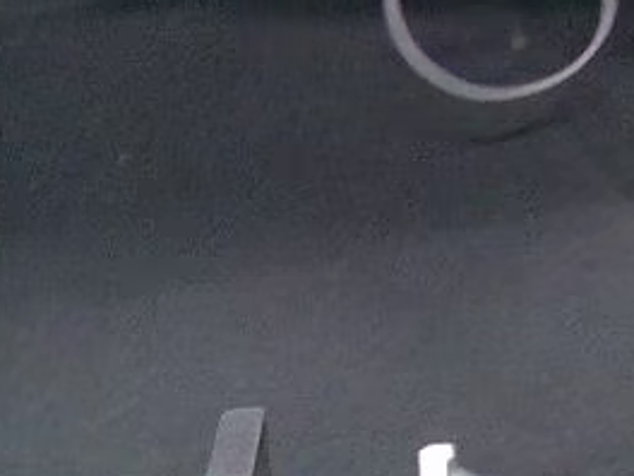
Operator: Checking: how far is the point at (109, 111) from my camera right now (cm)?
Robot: The camera is 36 centimeters from the point at (109, 111).
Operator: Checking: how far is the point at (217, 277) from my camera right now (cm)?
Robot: The camera is 31 centimeters from the point at (217, 277).
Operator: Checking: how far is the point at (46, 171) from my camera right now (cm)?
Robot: The camera is 34 centimeters from the point at (46, 171).
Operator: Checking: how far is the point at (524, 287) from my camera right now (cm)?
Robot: The camera is 30 centimeters from the point at (524, 287).
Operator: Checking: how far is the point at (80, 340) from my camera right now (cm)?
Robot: The camera is 30 centimeters from the point at (80, 340).
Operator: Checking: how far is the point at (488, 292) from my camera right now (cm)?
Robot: The camera is 30 centimeters from the point at (488, 292).
